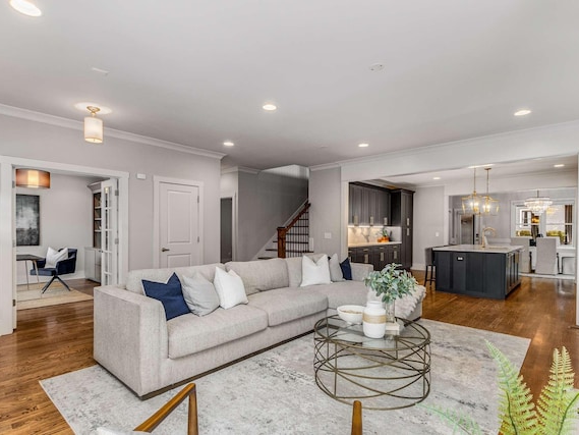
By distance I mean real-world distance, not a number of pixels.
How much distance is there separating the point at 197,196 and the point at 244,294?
114 inches

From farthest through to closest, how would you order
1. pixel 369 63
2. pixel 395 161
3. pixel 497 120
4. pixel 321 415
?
pixel 395 161
pixel 497 120
pixel 369 63
pixel 321 415

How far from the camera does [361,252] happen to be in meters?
7.75

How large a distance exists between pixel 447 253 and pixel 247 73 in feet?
17.9

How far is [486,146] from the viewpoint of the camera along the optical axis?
501 cm

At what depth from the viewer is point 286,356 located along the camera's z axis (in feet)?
11.0

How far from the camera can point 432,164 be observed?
222 inches

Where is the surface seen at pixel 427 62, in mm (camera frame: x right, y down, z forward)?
(1150, -1284, 2804)

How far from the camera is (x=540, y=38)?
2416mm

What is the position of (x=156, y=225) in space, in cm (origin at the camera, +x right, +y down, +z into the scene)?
(-211, 13, 544)

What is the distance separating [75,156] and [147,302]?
3.05 meters

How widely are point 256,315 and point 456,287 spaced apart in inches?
192

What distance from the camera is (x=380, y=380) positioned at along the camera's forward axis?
2.88 meters

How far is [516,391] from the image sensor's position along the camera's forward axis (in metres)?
0.82

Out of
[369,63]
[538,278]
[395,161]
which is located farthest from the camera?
[538,278]

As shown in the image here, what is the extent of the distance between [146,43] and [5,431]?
2.79 meters

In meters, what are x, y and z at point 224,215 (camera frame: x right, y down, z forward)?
(-1.62, -0.05, 8.57)

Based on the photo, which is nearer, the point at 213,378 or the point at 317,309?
the point at 213,378

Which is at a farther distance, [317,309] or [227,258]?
[227,258]

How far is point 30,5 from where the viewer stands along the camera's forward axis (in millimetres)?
2192

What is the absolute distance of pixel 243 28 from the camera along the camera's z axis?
93.5 inches

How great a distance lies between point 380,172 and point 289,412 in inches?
191

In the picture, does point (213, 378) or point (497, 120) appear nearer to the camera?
point (213, 378)
